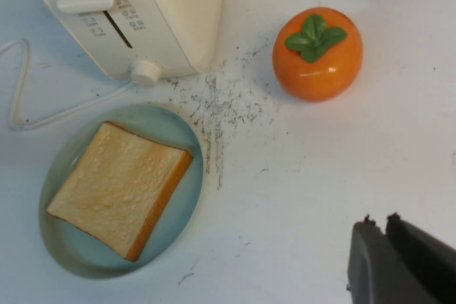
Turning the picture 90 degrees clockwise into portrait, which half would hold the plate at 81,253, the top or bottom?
Top
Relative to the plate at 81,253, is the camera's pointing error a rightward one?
Yes
